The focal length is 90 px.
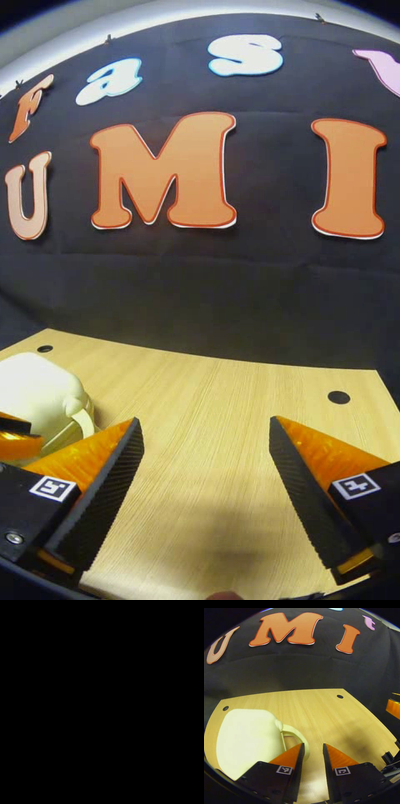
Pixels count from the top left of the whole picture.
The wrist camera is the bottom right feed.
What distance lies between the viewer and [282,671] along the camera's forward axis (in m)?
0.53

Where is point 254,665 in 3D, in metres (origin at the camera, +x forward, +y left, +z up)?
(0.436, 0.310, 0.289)

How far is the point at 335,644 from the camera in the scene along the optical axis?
1.384ft

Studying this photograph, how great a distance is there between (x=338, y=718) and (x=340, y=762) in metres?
0.42

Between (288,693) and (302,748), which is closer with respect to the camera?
(302,748)

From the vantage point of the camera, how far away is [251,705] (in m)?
0.55

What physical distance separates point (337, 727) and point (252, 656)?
678 millimetres

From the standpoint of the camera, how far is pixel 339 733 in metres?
0.38

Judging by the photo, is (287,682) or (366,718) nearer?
(366,718)

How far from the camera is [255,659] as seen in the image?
1.337ft

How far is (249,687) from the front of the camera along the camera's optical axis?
21.66 inches

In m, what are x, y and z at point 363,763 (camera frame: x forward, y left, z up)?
(0.053, -0.060, -0.069)

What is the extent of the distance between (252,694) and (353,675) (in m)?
0.84

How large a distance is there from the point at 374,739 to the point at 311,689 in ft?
2.03

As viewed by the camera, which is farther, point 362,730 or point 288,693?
point 288,693

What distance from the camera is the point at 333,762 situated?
0.242ft

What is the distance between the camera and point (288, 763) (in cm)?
7.7
